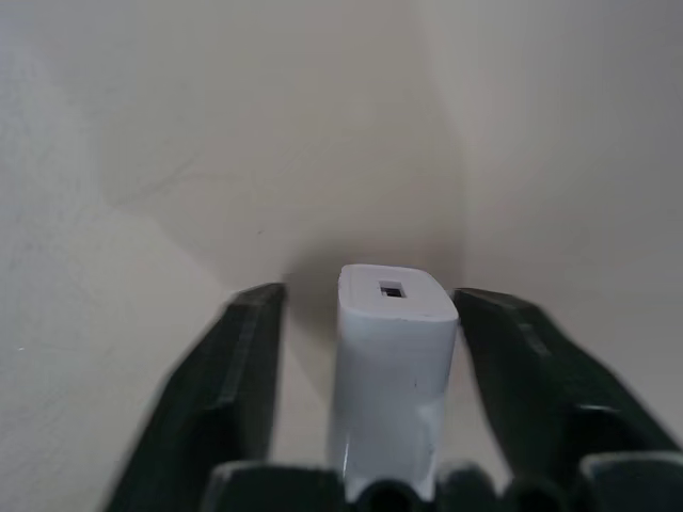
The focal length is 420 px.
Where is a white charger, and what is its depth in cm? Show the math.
Location: (397, 319)
Edge pixels: (335, 380), (446, 387)
Size in pixels = √((446 − 335)² + (387 − 380)²) = 111 px
Real size ≈ 2.2 cm
Depth = focal length × real size ÷ size in pixels = 420 × 2.2 ÷ 111 = 8.3 cm
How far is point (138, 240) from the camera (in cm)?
10.3
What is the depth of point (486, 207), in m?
0.105
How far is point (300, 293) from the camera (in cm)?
10.7
